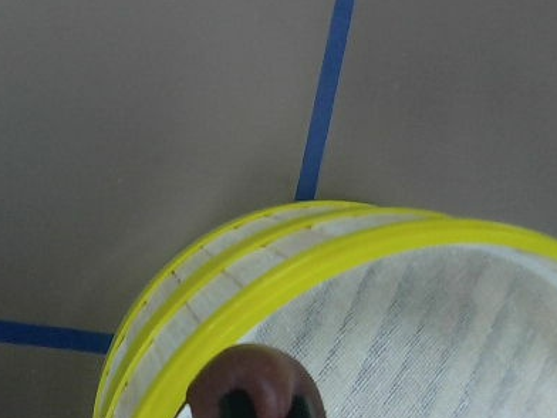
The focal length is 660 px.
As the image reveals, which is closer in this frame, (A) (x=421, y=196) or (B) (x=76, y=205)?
(B) (x=76, y=205)

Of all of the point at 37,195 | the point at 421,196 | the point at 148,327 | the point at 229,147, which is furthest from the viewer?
the point at 421,196

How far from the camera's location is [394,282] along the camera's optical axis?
24.2 centimetres

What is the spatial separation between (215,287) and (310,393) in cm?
7.4

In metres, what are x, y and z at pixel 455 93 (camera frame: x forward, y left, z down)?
(0.344, -0.090, -0.059)

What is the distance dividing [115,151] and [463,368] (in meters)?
0.17

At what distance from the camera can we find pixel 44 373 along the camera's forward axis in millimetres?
299

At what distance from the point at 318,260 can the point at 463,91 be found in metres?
0.18

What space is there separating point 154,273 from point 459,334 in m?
0.14

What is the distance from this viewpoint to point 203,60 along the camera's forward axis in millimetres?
308

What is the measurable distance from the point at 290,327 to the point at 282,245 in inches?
1.14

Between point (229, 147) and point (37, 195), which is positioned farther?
point (229, 147)

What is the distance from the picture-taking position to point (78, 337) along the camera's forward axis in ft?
0.99

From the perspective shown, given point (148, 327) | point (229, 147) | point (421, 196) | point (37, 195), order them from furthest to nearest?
point (421, 196) > point (229, 147) > point (37, 195) > point (148, 327)

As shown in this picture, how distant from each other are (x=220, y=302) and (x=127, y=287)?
0.364 feet

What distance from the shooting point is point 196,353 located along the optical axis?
195mm

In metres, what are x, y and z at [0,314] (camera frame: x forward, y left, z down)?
(0.292, 0.127, 0.049)

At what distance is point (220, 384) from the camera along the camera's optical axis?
6.06 inches

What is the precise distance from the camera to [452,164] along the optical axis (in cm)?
34.7

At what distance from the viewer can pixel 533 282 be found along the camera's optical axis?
0.26 metres

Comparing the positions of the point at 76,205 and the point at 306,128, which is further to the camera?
the point at 306,128

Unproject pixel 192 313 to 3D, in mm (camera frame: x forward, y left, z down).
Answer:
(220, 29, 35)

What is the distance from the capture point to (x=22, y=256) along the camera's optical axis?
0.29m
